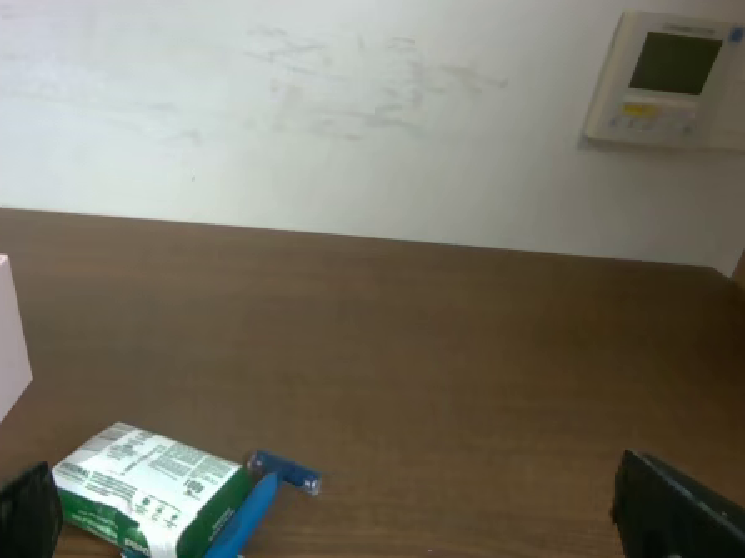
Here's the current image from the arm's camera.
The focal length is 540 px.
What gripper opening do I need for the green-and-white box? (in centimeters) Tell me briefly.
5.4 centimeters wide.
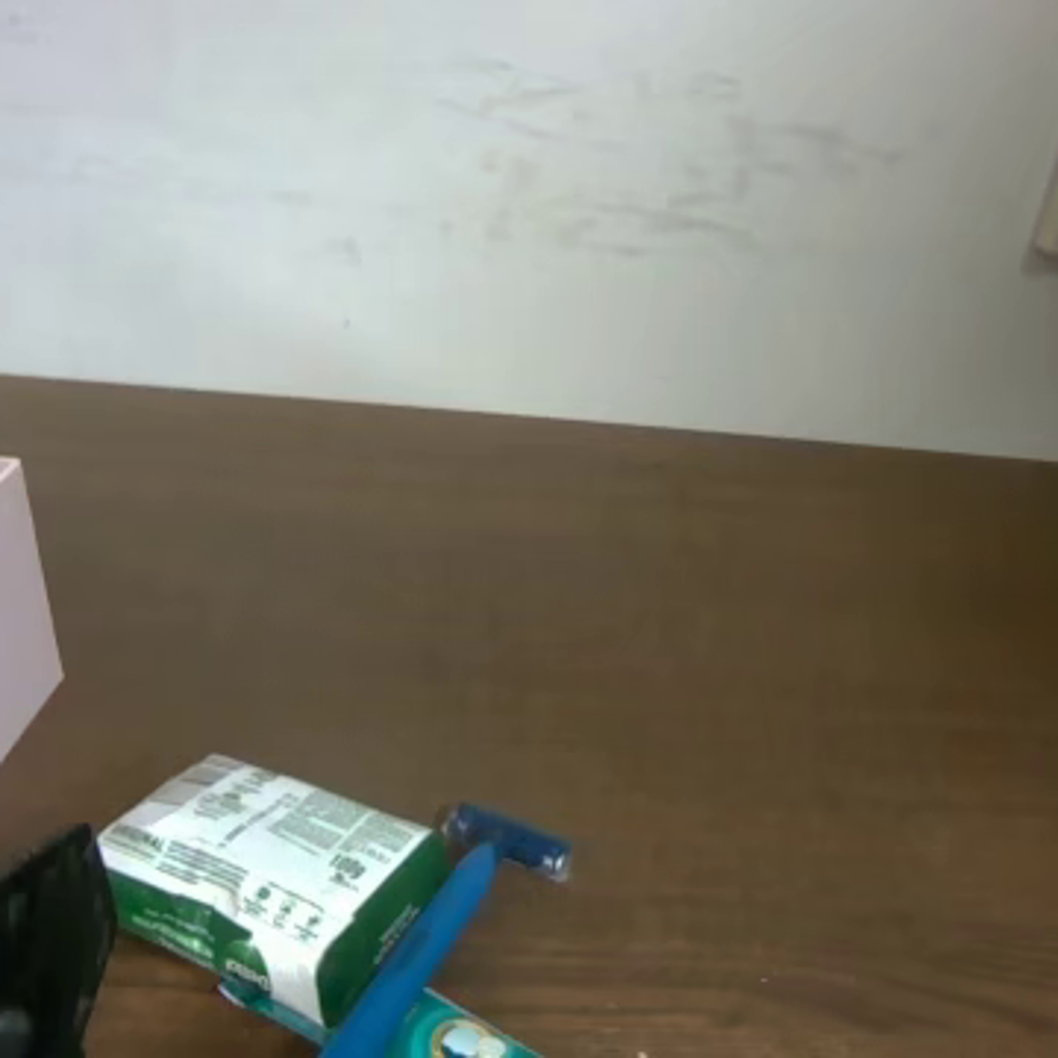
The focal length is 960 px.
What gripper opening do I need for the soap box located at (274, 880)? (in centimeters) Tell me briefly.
5.4 centimeters wide.
